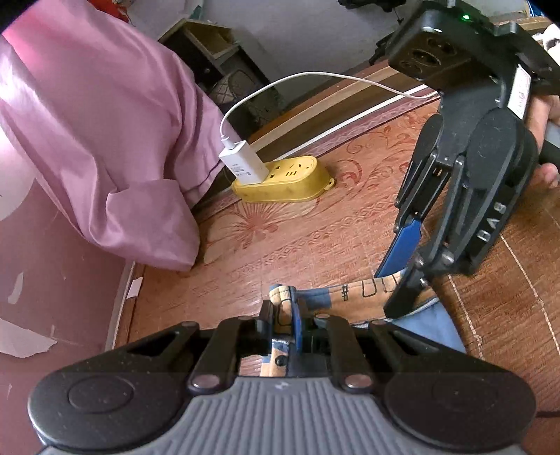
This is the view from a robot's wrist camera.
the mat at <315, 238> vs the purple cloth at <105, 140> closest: mat
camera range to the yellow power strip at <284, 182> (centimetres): 32
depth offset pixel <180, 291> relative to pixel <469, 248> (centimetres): 26
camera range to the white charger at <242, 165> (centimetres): 33
